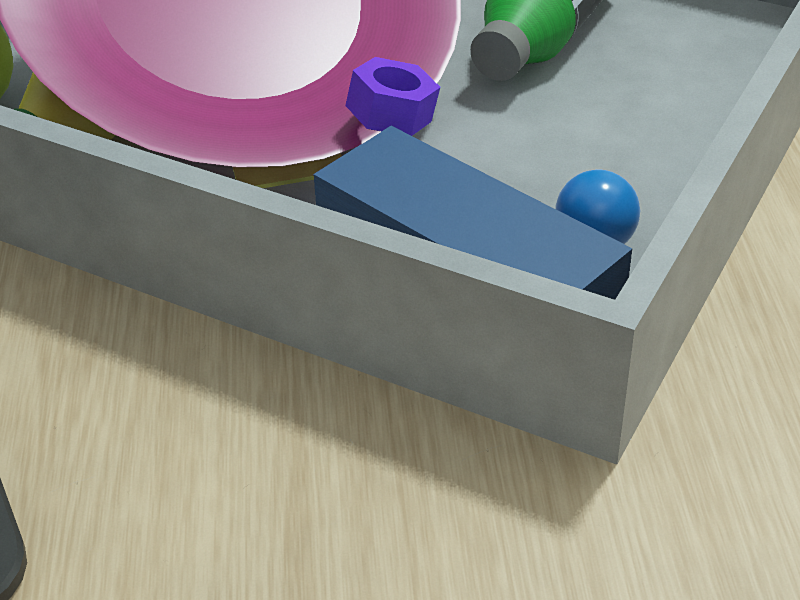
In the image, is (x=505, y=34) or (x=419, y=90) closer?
(x=419, y=90)

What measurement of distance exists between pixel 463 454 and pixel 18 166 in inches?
9.73

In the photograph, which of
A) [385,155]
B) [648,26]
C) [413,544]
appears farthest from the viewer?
[648,26]

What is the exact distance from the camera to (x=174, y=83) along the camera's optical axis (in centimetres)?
69.1

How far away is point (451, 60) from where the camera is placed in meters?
0.779

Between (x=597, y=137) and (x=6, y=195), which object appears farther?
(x=597, y=137)

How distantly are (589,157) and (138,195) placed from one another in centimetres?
24.3

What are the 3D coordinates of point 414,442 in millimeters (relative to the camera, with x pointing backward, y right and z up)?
(-562, 6, -59)

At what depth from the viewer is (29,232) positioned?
652 millimetres

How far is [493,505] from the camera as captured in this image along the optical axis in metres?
0.536

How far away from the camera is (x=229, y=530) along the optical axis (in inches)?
20.85

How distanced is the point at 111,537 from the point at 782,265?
334 millimetres

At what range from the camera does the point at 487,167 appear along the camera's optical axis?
701 mm

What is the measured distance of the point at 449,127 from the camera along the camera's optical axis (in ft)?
2.391

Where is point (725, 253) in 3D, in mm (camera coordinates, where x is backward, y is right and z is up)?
(-633, 153, 22)

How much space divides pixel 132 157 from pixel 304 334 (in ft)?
0.354

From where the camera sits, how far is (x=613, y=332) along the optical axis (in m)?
0.507
